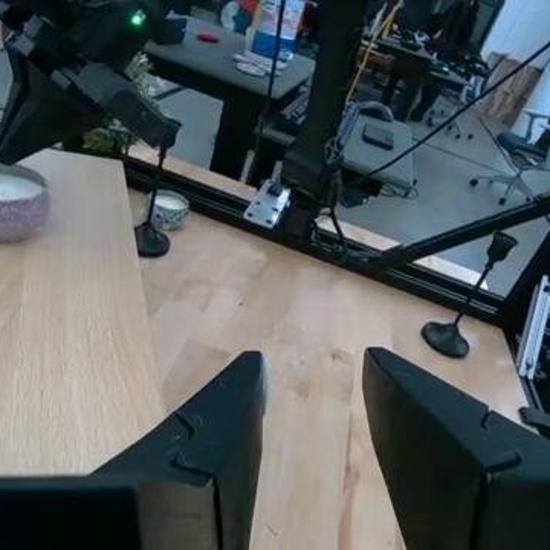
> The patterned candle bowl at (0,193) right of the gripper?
No
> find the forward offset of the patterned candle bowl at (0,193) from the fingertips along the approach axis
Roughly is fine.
9 in
